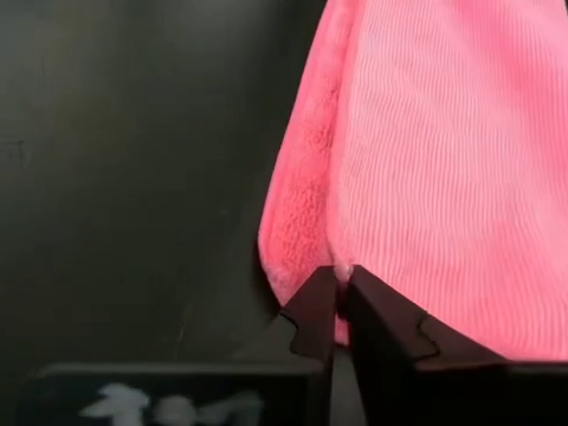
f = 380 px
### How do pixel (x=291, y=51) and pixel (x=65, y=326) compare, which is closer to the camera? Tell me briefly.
It's pixel (x=65, y=326).

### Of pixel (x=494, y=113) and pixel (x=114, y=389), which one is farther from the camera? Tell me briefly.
Pixel (x=494, y=113) is further.

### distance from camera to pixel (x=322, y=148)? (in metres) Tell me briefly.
About 0.151 m from the camera.

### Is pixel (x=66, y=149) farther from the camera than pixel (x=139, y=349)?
yep

